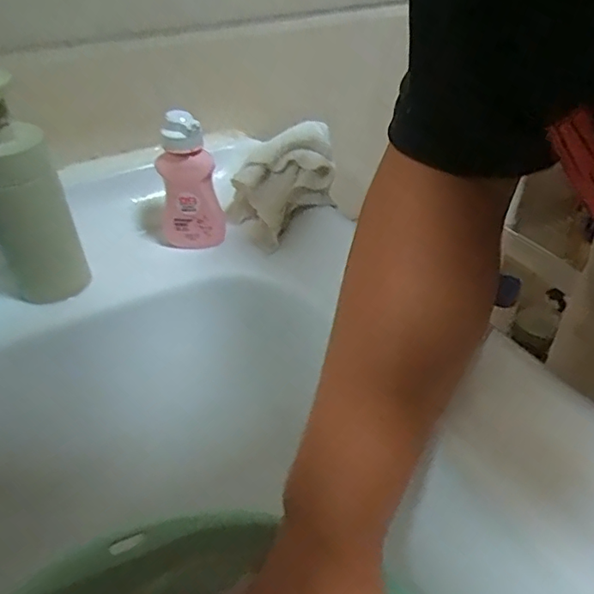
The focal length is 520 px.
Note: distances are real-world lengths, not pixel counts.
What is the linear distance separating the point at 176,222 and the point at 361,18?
28.3 centimetres

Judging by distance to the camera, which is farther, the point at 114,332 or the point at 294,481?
the point at 114,332

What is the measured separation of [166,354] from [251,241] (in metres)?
0.122

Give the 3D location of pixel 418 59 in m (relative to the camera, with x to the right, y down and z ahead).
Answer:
(0.066, -0.129, 0.282)

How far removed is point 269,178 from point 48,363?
8.91 inches

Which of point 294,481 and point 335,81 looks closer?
point 294,481

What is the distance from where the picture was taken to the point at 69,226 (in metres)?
0.423

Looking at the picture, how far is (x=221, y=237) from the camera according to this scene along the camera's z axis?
17.70 inches

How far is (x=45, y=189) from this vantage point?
0.365 metres

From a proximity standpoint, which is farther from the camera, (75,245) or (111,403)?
(75,245)

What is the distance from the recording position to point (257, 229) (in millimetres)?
462

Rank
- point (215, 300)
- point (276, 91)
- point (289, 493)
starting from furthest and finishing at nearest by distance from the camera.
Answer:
point (276, 91), point (215, 300), point (289, 493)

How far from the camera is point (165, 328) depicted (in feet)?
1.349

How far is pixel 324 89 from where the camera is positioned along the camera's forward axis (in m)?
0.537

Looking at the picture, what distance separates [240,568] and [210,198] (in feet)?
0.881

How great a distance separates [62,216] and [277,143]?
189 millimetres

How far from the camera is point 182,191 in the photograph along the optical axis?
407 millimetres

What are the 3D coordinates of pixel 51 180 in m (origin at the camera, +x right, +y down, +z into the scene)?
(-0.172, -0.082, 0.365)

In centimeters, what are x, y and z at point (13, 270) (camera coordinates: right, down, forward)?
(-22.7, -2.1, 41.6)

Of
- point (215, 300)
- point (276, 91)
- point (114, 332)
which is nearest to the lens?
point (114, 332)

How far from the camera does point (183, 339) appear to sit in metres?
0.425

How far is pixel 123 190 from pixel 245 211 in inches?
4.17

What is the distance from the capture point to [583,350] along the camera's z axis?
50.3cm
